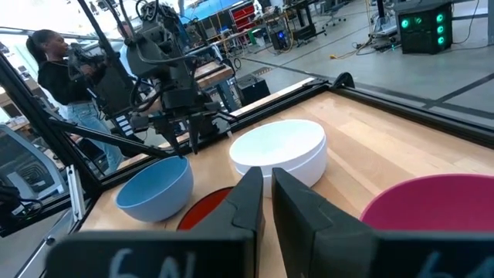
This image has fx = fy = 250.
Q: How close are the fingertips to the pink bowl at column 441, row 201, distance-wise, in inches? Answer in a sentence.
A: Right now, the pink bowl at column 441, row 201 is 8.2in from the gripper tips.
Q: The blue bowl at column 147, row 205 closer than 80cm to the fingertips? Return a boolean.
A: True
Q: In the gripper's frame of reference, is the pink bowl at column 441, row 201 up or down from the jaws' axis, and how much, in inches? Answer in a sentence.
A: The TCP, moving up or down in the gripper frame to center on the pink bowl at column 441, row 201, needs to go 3.1in down.
